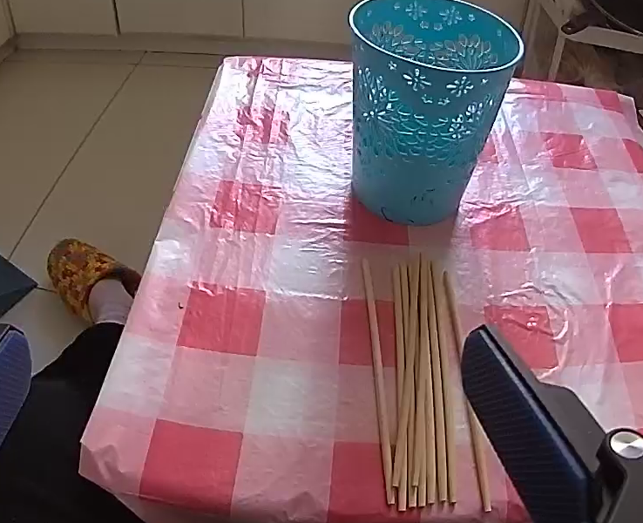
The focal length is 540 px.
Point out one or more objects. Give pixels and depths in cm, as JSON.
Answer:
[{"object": "blue perforated basket", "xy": [429, 107], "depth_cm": 34.6}, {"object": "red-and-white checked table", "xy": [248, 310], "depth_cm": 37.8}]

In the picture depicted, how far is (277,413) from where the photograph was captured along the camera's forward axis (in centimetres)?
32.8

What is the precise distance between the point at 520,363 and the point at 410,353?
26.2cm

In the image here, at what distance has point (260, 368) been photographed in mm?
349

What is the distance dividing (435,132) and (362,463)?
22.4 centimetres

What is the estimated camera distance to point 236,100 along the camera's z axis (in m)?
0.533

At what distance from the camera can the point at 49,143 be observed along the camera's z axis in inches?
44.45

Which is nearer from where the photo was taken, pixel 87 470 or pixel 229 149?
pixel 87 470

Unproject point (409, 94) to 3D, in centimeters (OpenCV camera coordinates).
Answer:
(6.1, -10.9, 34.2)

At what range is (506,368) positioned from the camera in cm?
10.0

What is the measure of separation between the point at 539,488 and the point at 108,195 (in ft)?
3.549

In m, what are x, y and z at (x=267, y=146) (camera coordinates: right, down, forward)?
(-0.051, -0.109, 0.495)

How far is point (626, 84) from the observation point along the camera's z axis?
106.4 cm

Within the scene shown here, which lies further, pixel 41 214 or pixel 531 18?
pixel 531 18

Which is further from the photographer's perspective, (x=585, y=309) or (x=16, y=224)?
(x=16, y=224)

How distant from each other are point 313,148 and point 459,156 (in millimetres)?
162

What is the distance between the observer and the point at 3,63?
1341 mm

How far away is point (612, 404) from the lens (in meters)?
0.339
